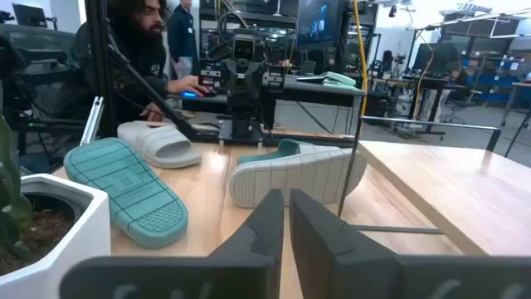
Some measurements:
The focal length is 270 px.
In this wrist-cam shot, is the teal slide at (105, 165) on the left or the right side of the fingers?
left
Forward distance along the gripper's pointing direction, fingertips to the teal slide at (105, 165)? A rough figure will do. Write numbers in words.
eleven inches
